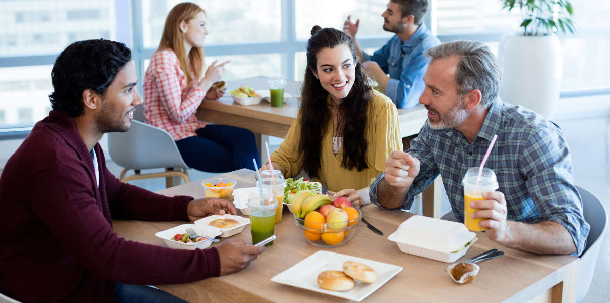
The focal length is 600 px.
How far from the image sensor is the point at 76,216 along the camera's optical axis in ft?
4.51

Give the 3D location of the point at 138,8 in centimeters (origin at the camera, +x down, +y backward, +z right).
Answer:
(-116, -485, -134)

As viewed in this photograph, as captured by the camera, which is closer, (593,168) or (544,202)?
(544,202)

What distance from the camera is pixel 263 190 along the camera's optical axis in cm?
159

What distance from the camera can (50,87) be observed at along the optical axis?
4.92 metres

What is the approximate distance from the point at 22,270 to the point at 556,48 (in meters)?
4.95

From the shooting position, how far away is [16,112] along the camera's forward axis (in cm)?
482

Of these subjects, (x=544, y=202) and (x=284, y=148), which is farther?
(x=284, y=148)

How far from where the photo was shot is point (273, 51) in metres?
5.38

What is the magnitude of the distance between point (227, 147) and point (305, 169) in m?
1.15

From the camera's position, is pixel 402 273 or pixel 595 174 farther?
pixel 595 174

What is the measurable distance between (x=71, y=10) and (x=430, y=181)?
368 centimetres

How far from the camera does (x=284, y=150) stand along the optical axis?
243 centimetres

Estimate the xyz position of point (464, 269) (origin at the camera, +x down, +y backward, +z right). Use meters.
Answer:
(0.26, -1.33, 0.35)

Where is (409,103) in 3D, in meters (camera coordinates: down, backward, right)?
(-0.27, -3.29, 0.58)

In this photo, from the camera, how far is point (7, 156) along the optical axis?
4816 mm

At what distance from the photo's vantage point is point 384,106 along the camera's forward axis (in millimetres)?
2312

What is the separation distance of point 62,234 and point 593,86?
6458 millimetres

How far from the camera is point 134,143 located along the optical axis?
3.13m

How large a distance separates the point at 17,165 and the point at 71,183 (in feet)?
0.45

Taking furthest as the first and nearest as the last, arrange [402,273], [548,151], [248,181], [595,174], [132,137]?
[595,174]
[132,137]
[248,181]
[548,151]
[402,273]

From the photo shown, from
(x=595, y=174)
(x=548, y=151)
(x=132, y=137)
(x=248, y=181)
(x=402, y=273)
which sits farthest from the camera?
(x=595, y=174)

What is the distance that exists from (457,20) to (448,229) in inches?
191
